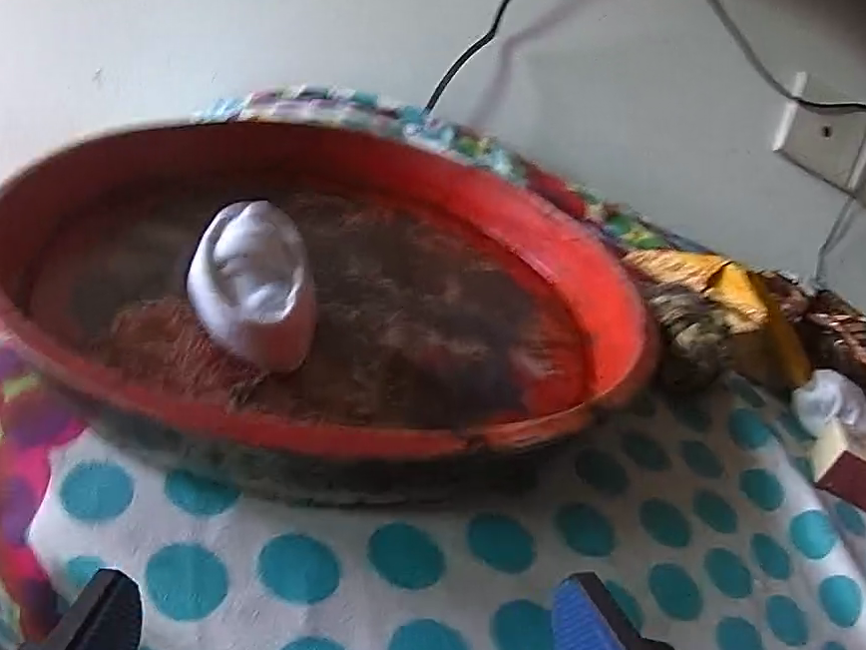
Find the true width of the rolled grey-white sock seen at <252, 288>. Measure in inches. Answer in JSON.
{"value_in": 1.8}

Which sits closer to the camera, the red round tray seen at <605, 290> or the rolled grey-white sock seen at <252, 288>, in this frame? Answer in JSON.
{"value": "rolled grey-white sock"}

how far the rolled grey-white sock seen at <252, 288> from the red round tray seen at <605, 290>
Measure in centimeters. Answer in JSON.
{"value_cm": 19.1}

